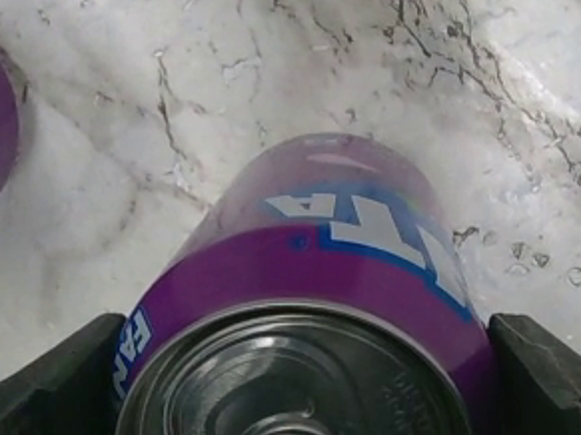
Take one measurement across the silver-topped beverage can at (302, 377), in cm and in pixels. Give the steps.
Real span: about 5.8 cm
Opposite edges: (114, 377), (494, 377)
Span in the image = 494 - 114 = 380 px
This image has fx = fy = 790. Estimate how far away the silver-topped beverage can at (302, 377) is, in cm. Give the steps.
Depth = focal length * real span / span in the image = 790 * 5.8 / 380 = 12.1 cm
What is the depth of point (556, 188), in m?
0.22
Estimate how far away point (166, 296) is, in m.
0.12
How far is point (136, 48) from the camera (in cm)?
21.1
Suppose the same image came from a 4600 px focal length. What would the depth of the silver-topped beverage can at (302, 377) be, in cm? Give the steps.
Depth = focal length * real span / span in the image = 4600 * 5.8 / 380 = 70.2 cm
